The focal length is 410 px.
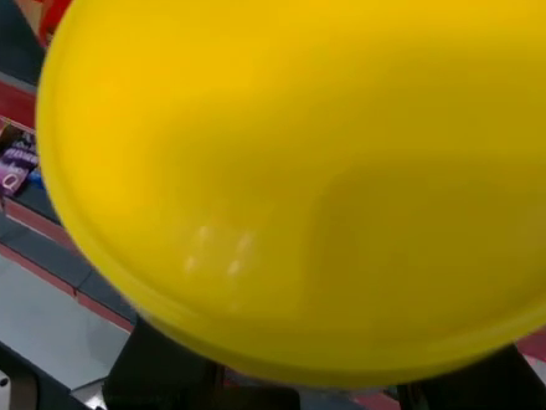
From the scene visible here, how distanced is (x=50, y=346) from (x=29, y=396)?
95.5 cm

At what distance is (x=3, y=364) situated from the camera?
38.1cm

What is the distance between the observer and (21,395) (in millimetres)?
366

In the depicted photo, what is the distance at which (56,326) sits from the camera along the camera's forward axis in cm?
120.2

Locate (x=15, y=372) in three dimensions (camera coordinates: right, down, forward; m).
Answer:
(-0.244, 0.158, 0.380)

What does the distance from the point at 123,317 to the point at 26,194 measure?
45.4 cm

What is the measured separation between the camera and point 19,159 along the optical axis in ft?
2.820

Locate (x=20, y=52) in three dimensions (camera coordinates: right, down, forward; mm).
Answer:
(-251, -151, 404)

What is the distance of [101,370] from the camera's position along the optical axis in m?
1.141

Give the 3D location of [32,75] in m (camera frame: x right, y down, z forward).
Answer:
(-0.226, -0.122, 0.382)

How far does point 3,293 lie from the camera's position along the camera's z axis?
1.267 m

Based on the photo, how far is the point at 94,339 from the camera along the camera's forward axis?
1.165 meters

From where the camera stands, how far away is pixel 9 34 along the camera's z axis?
1.387ft

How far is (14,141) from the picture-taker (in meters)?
0.893
